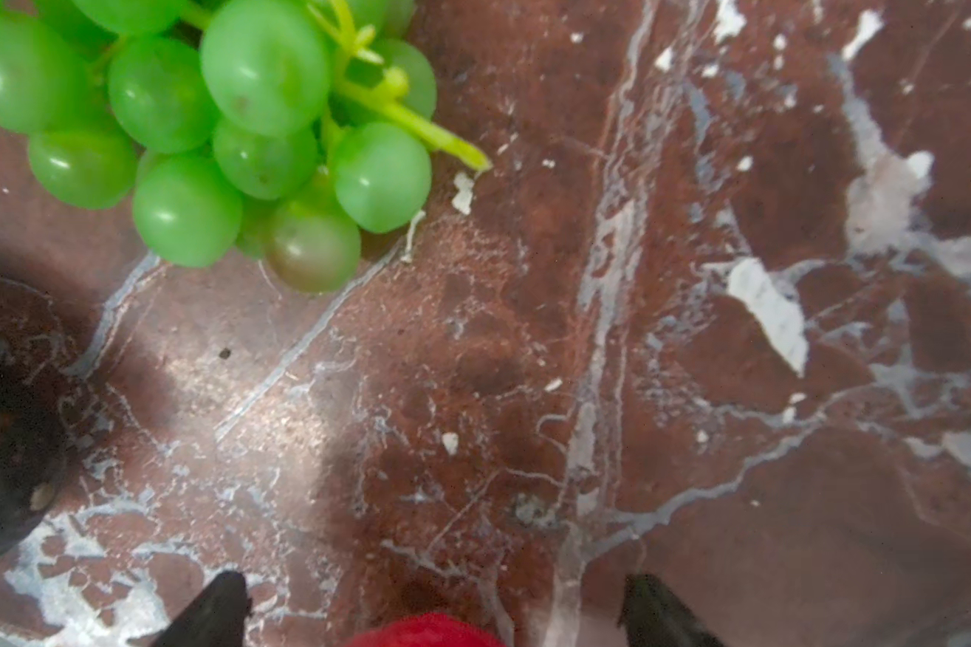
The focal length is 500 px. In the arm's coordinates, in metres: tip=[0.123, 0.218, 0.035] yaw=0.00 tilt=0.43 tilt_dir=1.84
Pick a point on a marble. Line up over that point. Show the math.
Marble: at (818, 78)
Going straight down, the gripper lands at: (437, 525)
Gap right in the picture: about 0.085 m
Gap up in the picture: about 0.096 m
Picture right, in the arm's axes = (cos(yaw), sin(yaw)) = (cos(0.00), sin(0.00)) = (1.000, 0.000)
Picture up, in the arm's axes = (-sin(yaw), cos(yaw)) = (0.000, 1.000)
Move = gap right * picture right + gap up * picture up = 0.085 * (1.000, 0.000) + 0.096 * (0.000, 1.000) = (0.085, 0.096) m
Goal = tip + move = (0.123, 0.218) + (0.085, 0.096) = (0.208, 0.314) m
Distance to move = sqrt(0.085^2 + 0.096^2) = 0.128 m
Lined up to begin with (within 0.02 m)? 0.128 >= 0.02, so no
